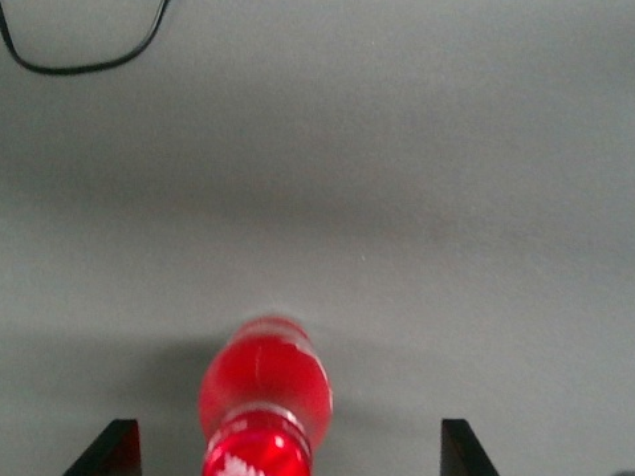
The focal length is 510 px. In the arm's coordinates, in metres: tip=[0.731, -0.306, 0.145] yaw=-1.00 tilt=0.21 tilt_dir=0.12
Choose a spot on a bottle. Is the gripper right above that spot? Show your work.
Bottle: pixel (249, 471)
Going straight down, the gripper lands at: (284, 429)
Error right in the image ~ -0.009 m
Error up in the image ~ 0.002 m
Image right, in the arm's axes = (cos(yaw), sin(yaw)) = (cos(-1.00), sin(-1.00)) = (0.540, -0.841)
Image up, in the arm's axes = (-sin(yaw), cos(yaw)) = (0.841, 0.540)
Move = error right * image right + error up * image up = -0.009 * (0.540, -0.841) + 0.002 * (0.841, 0.540) = (-0.003, 0.009) m
Target = tip + move = (0.731, -0.306) + (-0.003, 0.009) = (0.728, -0.297) m
Distance to move = sqrt((-0.003)**2 + 0.009**2) = 0.009 m
Lined up (within 0.02 m)? 0.009 < 0.02, so yes
